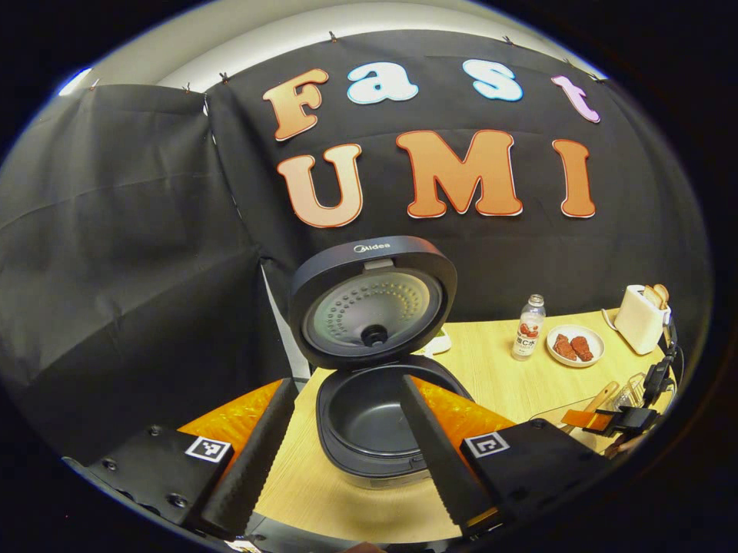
Question: Could you estimate how much farther pixel (154, 399) is from the camera than pixel (231, 451) (cm)? Leave out the unit.
Answer: 34.9

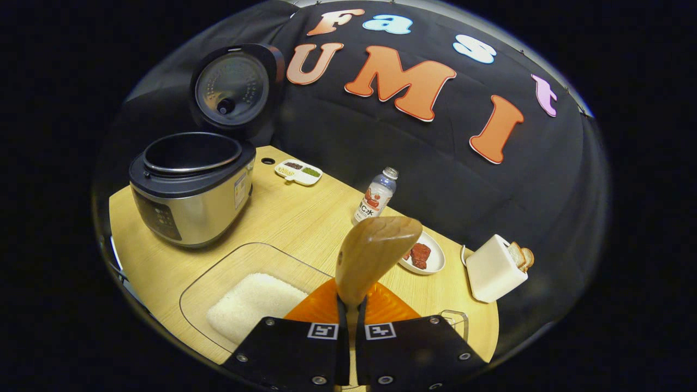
Question: Could you estimate how much farther pixel (353, 221) is from the camera than pixel (207, 191) (cm)? Leave out the unit.
Answer: 30.4

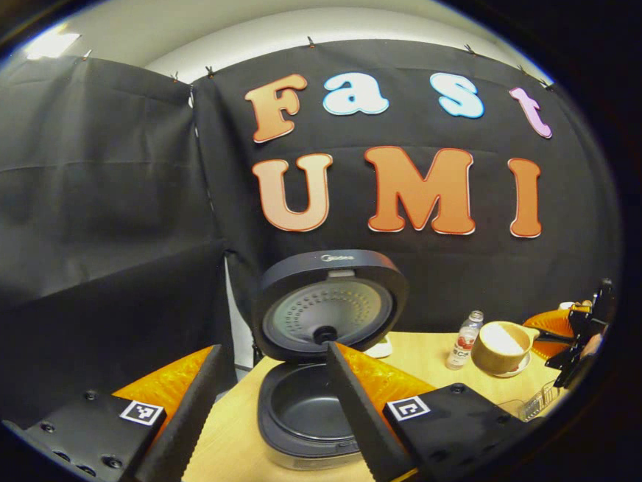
Question: Could you estimate how much farther pixel (447, 316) is from the camera than pixel (447, 151) (cm)? Leave out the unit.
Answer: 10.3

